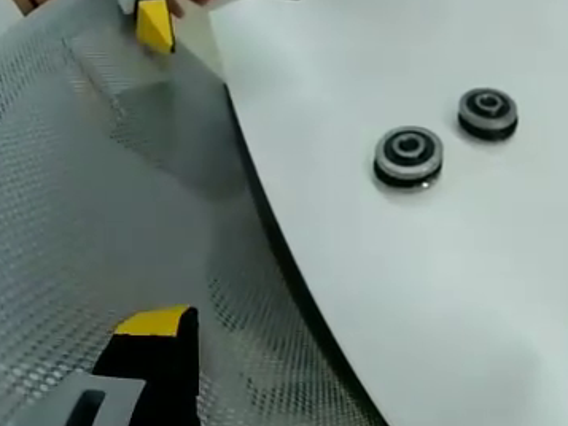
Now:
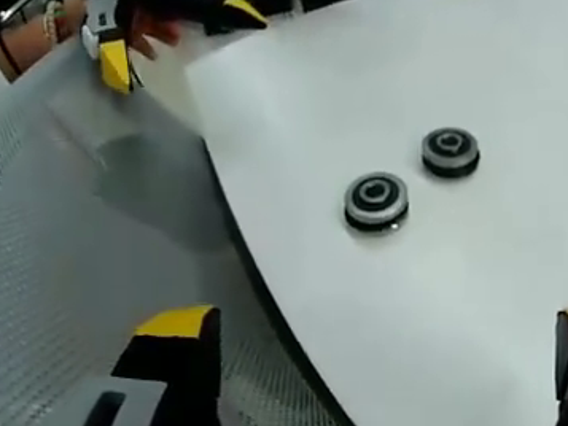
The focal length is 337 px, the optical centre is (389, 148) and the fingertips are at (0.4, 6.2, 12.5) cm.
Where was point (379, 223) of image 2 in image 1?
[410, 179]
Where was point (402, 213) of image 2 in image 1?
[435, 172]
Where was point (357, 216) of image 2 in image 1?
[387, 170]
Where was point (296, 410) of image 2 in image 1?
[302, 371]
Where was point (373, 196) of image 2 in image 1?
[406, 150]
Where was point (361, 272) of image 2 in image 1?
[387, 231]
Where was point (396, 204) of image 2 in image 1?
[430, 161]
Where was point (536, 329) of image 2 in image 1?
[558, 311]
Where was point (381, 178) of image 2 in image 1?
[415, 133]
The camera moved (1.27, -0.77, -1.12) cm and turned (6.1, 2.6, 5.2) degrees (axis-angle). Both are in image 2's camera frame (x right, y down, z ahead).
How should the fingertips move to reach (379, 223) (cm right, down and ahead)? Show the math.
Match in image 1: (410, 179)
Lens distortion: small
With the camera's turn undone = (410, 179) rotated by (-6.1, -2.6, -5.2) degrees = (399, 214)
Parallax in x = 399 - 379 = 20 px
Pixels from centre = 399 - 389 = 10 px
Depth = (focal length × move right - pixels from centre × move ahead) / parallax = (337 × 1.27 - 10 × (-1.12)) / 20 = (427.99 - (-11.2)) / 20 = 439.19 / 20 = 22.0 cm
Right of the camera = (x - centre x) × depth / focal length = (379 - 389) × 22.0 / 337 = -0.7 cm
Down from the camera = (y - centre y) × depth / focal length = (223 - 148) × 22.0 / 337 = 4.9 cm
Offset = (right, down, depth) - fingertips = (-0.7, 4.9, 22.0) - (0.4, 6.2, 12.5) = (-1.1, -1.3, 9.5) cm
Would the fingertips close on that exact spot? no
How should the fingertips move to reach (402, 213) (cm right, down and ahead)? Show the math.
Match in image 1: (435, 172)
Lens distortion: small
With the camera's turn undone = (435, 172) rotated by (-6.1, -2.6, -5.2) degrees = (424, 205)
Parallax in x = 424 - 402 = 22 px
Pixels from centre = 424 - 389 = 35 px
Depth = (focal length × move right - pixels from centre × move ahead) / parallax = (337 × 1.27 - 35 × (-1.12)) / 22 = (427.99 - (-39.2)) / 22 = 467.19 / 22 = 21.2 cm
Right of the camera = (x - centre x) × depth / focal length = (402 - 389) × 21.2 / 337 = 0.8 cm
Down from the camera = (y - centre y) × depth / focal length = (213 - 148) × 21.2 / 337 = 4.1 cm
Offset = (right, down, depth) - fingertips = (0.8, 4.1, 21.2) - (0.4, 6.2, 12.5) = (0.4, -2.1, 8.7) cm
Would the fingertips close on that exact spot? no
